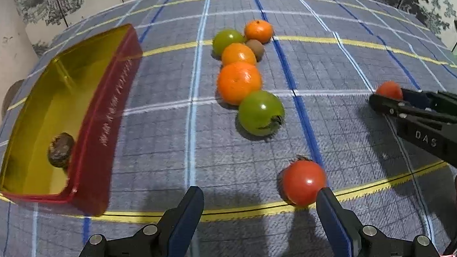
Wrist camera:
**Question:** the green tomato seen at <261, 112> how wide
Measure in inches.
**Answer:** That'd be about 1.4 inches.

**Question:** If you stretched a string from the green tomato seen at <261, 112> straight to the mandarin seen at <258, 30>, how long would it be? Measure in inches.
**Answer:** Somewhere around 5.6 inches.

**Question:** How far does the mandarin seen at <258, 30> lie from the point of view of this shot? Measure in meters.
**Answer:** Somewhere near 0.229 meters.

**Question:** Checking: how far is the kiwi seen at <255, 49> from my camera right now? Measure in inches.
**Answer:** About 8.3 inches.

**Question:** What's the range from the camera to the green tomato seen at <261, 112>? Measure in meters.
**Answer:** 0.148 meters from the camera.

